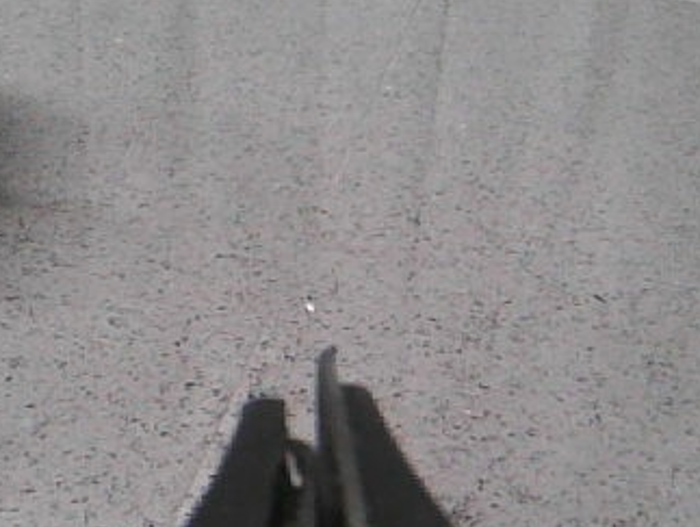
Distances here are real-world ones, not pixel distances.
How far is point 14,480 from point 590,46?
0.447m

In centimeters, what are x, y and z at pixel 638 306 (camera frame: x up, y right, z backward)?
(-1.7, 11.6, -44.2)

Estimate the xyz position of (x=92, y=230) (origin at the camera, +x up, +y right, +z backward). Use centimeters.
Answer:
(1.4, -11.0, -45.1)

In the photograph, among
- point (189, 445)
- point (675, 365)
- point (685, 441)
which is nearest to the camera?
point (189, 445)

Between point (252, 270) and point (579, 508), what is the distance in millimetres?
160

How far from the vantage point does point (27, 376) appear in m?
0.377

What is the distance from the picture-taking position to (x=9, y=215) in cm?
45.4

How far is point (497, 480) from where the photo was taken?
0.359 m

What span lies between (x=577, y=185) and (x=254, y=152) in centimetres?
15.6

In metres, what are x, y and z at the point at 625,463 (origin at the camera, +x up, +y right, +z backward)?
(-0.066, 0.091, -0.370)

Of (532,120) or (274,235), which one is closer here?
(274,235)

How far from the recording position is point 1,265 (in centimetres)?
42.6

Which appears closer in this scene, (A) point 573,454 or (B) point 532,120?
(A) point 573,454

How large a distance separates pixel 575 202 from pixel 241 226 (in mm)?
158

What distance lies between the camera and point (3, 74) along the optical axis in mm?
561

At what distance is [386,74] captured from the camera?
0.598 meters

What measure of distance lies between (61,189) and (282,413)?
390 millimetres

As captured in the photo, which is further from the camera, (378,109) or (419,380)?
(378,109)

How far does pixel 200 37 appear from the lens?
0.619 meters

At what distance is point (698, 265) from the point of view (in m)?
0.468

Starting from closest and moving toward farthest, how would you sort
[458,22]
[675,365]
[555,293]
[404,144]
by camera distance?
1. [675,365]
2. [555,293]
3. [404,144]
4. [458,22]

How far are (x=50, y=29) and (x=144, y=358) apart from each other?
301 millimetres

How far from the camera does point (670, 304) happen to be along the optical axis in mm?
445
